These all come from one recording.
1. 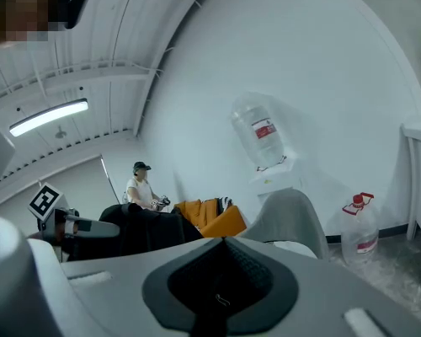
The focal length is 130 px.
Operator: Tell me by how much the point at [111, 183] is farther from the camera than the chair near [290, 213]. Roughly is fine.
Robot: 2.01 meters
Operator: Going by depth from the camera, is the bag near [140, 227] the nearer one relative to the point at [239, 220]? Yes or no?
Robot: yes
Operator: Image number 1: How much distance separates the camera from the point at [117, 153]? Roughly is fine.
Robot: 2.69 meters
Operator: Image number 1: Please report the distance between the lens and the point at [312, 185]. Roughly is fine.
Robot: 0.74 meters
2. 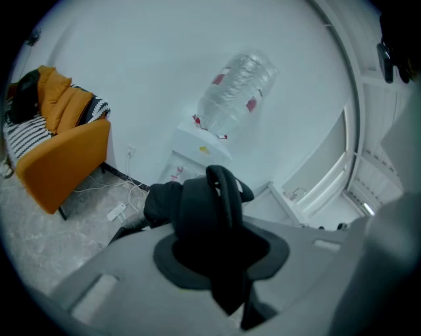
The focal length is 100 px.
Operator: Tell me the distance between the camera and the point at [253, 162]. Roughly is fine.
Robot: 0.84 meters
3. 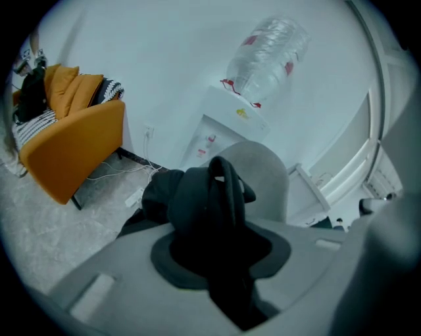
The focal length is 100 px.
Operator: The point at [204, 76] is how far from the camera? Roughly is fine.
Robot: 0.42 meters
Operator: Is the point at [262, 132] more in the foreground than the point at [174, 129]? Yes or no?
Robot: yes
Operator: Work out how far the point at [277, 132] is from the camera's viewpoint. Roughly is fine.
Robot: 0.64 meters
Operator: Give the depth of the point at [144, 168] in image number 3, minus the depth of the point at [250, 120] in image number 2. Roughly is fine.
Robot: 0.17 meters
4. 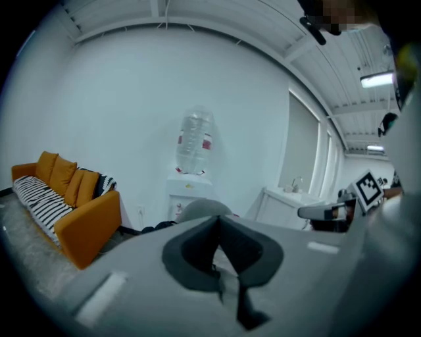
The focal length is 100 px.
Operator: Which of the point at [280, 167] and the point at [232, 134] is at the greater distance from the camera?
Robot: the point at [280, 167]
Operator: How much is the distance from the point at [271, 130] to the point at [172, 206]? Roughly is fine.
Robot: 1.28 meters
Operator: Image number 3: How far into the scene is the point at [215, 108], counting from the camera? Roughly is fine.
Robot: 0.30 meters
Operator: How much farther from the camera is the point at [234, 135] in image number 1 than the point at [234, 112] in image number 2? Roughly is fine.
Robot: 0.72 meters
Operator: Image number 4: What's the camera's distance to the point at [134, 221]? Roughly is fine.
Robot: 0.77 meters
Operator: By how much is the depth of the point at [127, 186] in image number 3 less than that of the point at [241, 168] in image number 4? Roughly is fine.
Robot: 0.37 meters
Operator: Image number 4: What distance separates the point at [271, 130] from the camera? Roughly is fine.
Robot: 1.06 meters
